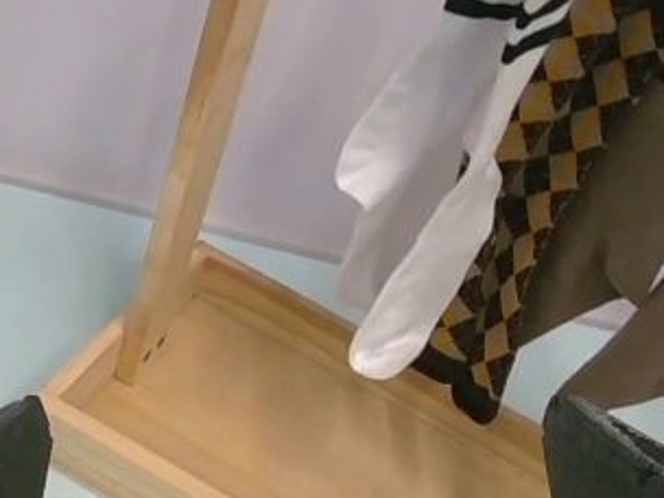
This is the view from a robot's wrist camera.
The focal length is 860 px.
point (630, 134) observed depth: 0.465 m
point (121, 73) or point (208, 110) in front: point (208, 110)
point (571, 352) rearward offset from point (396, 46): 0.121 m
point (263, 361) camera distance: 0.699 m
point (20, 38) distance from viewpoint: 0.724 m
distance from point (263, 361) to point (121, 73): 0.281 m
